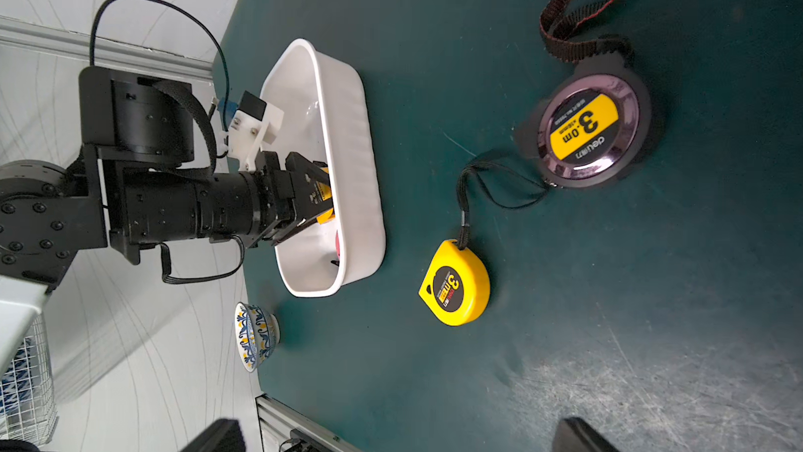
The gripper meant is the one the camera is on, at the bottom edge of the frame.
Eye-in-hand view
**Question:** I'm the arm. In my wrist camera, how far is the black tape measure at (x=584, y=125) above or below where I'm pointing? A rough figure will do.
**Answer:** up 64 millimeters

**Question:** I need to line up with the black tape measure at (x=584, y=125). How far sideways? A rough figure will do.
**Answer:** right 100 millimeters

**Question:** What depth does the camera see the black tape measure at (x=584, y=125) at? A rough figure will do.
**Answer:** 177 millimeters

